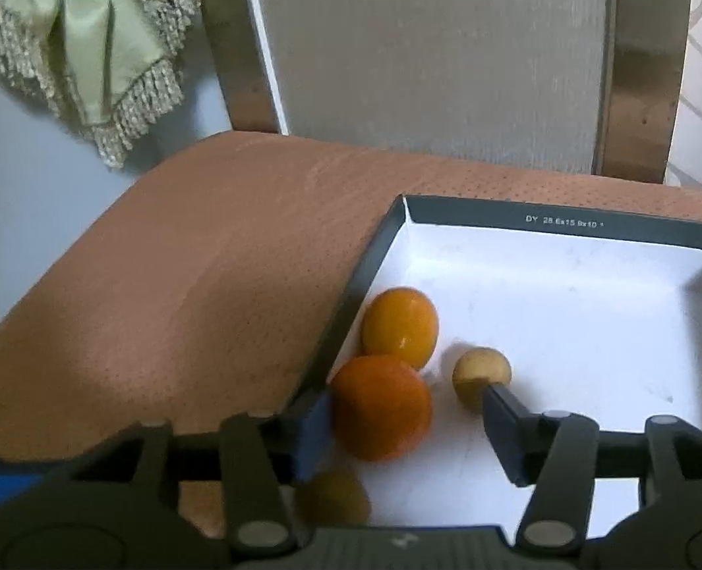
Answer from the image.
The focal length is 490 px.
Need the farther of the surface at x=165, y=371 and the orange at x=381, y=416 from the camera. Answer in a sentence.
Of the surface at x=165, y=371 and the orange at x=381, y=416, the more remote from the camera is the surface at x=165, y=371.
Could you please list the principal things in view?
Round fruits, a dark-rimmed white box, a brown padded surface, fringed green fabric and black gripper fingers.
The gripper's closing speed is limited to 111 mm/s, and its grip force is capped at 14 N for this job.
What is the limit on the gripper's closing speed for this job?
The gripper's closing speed is limited to 111 mm/s.
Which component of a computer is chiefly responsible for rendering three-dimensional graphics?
The graphics processing unit (GPU).
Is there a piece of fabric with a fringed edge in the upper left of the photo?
Yes, there is.
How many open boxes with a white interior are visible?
There is one open box with a white interior.
Let me know the depth of the box at x=565, y=223. A rough figure will do. Answer in a sentence.
The box at x=565, y=223 has a depth from the camera of 21 cm.
